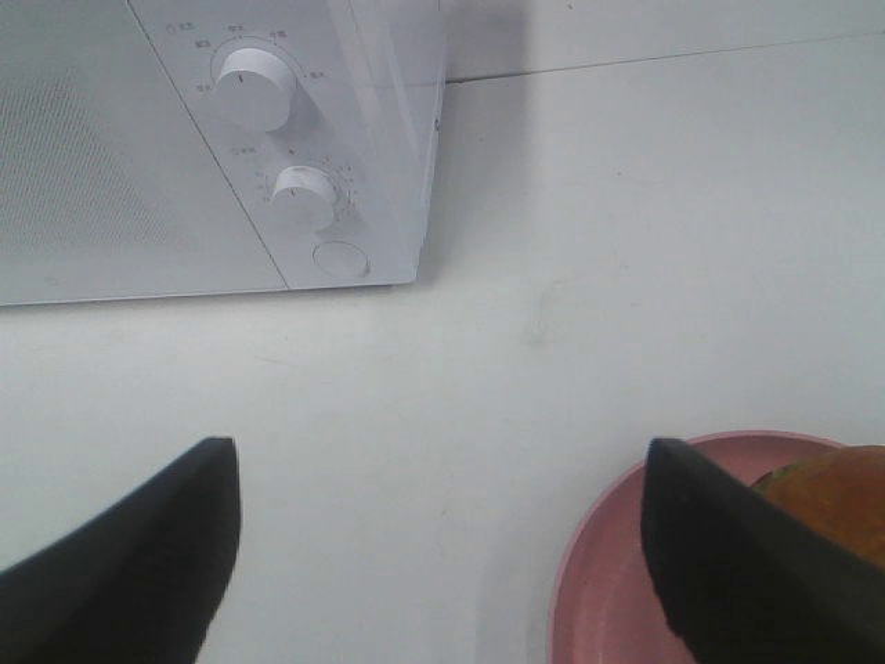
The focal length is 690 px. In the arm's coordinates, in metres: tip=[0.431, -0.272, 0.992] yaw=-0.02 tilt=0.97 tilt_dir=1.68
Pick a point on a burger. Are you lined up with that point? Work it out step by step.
Burger: pixel (830, 498)
Where the gripper would land if lowered straight down: below the image
Gap right in the image ~ 0.122 m
Gap up in the image ~ 0.045 m
Image right, in the arm's axes = (cos(yaw), sin(yaw)) = (cos(-0.02), sin(-0.02)) = (1.000, -0.020)
Image up, in the arm's axes = (-sin(yaw), cos(yaw)) = (0.020, 1.000)
Move = gap right * image right + gap up * image up = 0.122 * (1.000, -0.020) + 0.045 * (0.020, 1.000) = (0.123, 0.043) m
New position = tip + move = (0.431, -0.272) + (0.123, 0.043) = (0.554, -0.229) m
Distance to move = sqrt(0.123**2 + 0.043**2) = 0.130 m
Lined up (within 0.02 m)? 0.130 >= 0.02, so no
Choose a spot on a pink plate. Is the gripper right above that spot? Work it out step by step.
Pink plate: pixel (603, 580)
Where the gripper would land if lowered straight down: below the image
Gap right in the image ~ 0.040 m
Gap up in the image ~ 0.039 m
Image right, in the arm's axes = (cos(yaw), sin(yaw)) = (cos(-0.02), sin(-0.02)) = (1.000, -0.020)
Image up, in the arm's axes = (-sin(yaw), cos(yaw)) = (0.020, 1.000)
Move = gap right * image right + gap up * image up = 0.040 * (1.000, -0.020) + 0.039 * (0.020, 1.000) = (0.041, 0.038) m
New position = tip + move = (0.431, -0.272) + (0.041, 0.038) = (0.472, -0.234) m
Distance to move = sqrt(0.041**2 + 0.038**2) = 0.056 m
Lined up (within 0.02 m)? 0.056 >= 0.02, so no
